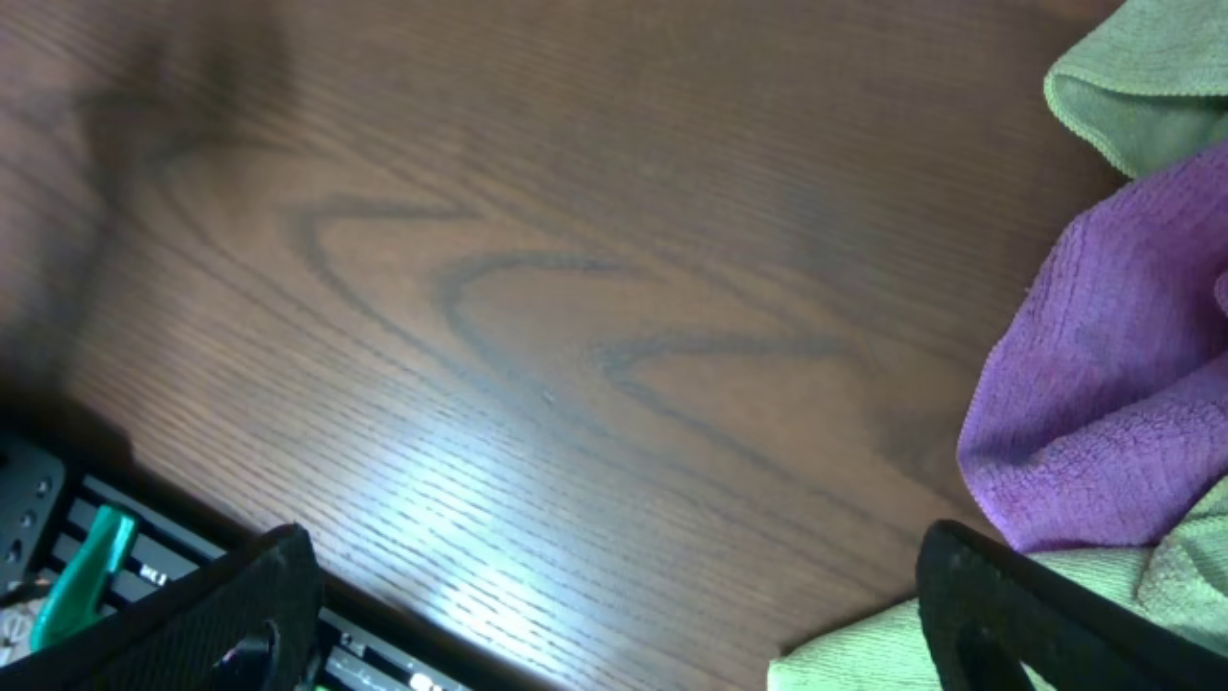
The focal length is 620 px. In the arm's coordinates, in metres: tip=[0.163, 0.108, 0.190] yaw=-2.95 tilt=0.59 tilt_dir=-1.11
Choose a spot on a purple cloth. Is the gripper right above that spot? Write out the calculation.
Purple cloth: at (1113, 384)
Spot straight below the gripper: (687, 476)
Error right in the image ~ 0.177 m
Error up in the image ~ 0.040 m
Image right, in the arm's axes = (cos(yaw), sin(yaw)) = (cos(-2.95), sin(-2.95)) = (-0.982, -0.190)
Image up, in the arm's axes = (-sin(yaw), cos(yaw)) = (0.190, -0.982)
Move = error right * image right + error up * image up = 0.177 * (-0.982, -0.190) + 0.040 * (0.190, -0.982) = (-0.166, -0.073) m
New position = tip + move = (0.163, 0.108) + (-0.166, -0.073) = (-0.003, 0.035) m
Length of the move = sqrt((-0.166)**2 + (-0.073)**2) = 0.181 m
Lined up (within 0.02 m)? 0.181 >= 0.02, so no
